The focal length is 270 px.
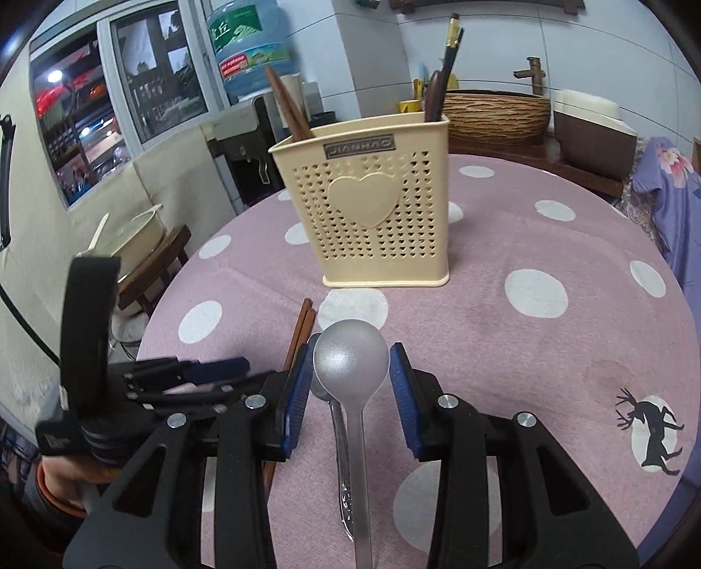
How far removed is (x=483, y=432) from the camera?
0.204 feet

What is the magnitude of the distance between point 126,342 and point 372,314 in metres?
0.641

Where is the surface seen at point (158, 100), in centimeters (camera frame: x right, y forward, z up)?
(-75.9, 66.5, 72.1)

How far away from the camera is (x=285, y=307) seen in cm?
27.9

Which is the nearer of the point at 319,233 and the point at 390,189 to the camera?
the point at 390,189

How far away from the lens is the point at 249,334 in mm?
261

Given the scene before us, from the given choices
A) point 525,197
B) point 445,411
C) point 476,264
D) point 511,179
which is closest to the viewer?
point 445,411

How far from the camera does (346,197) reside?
20.8 cm

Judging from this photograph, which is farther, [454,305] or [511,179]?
[511,179]

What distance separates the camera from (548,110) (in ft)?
1.536

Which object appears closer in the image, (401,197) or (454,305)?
(401,197)

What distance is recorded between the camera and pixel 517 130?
0.510m

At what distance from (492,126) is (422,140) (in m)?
0.564

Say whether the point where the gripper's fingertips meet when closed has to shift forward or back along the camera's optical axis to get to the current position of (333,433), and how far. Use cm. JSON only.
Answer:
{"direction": "forward", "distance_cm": 4.0}

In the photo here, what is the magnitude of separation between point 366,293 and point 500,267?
144 mm

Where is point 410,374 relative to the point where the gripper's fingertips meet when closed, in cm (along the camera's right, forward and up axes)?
(2.1, -3.3, 0.2)

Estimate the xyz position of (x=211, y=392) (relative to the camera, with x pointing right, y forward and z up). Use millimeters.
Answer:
(-81, 132, -64)

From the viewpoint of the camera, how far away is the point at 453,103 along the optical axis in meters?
0.551

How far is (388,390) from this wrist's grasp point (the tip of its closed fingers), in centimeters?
7.7

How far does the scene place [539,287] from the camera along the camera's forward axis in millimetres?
219

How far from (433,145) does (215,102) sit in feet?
3.583

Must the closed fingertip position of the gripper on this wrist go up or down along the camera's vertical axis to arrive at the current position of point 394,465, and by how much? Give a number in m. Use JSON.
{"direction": "down", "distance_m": 0.081}

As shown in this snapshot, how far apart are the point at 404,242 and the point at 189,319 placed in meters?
0.276

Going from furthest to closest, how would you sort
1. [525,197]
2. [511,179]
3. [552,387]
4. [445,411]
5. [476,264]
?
[511,179], [525,197], [476,264], [552,387], [445,411]

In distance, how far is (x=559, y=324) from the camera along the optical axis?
183 millimetres

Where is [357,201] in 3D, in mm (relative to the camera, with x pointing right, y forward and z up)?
(5, 209, 65)

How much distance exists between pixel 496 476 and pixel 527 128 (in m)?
0.742
